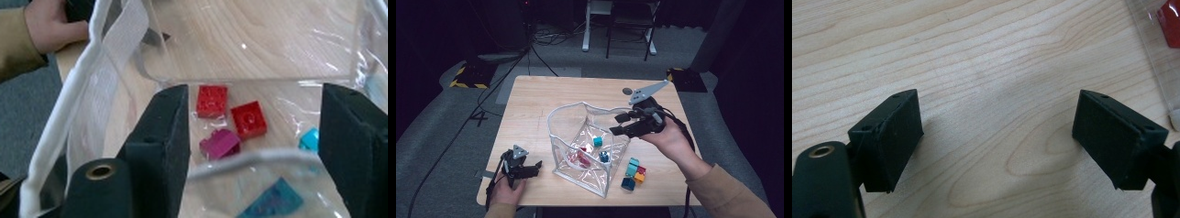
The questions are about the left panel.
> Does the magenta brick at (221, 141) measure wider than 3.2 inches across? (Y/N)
N
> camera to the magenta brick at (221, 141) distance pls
The magenta brick at (221, 141) sits about 32.3 centimetres away.
